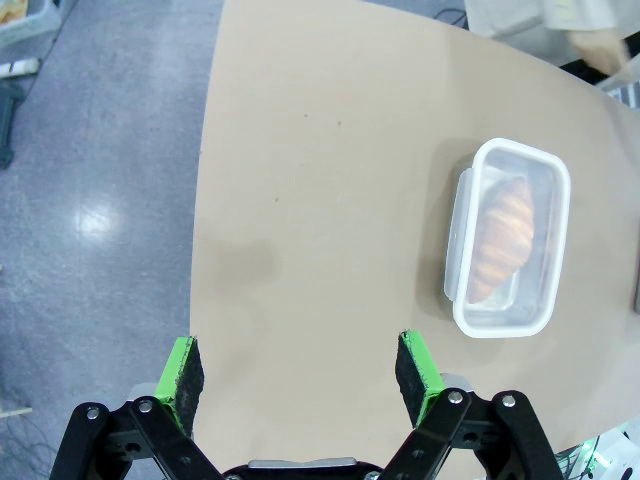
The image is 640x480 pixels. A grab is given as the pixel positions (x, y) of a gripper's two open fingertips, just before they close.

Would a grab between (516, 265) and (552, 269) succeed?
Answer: Yes

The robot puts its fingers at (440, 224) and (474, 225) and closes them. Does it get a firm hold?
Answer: Yes

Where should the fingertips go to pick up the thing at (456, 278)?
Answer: [[485, 342], [489, 307]]

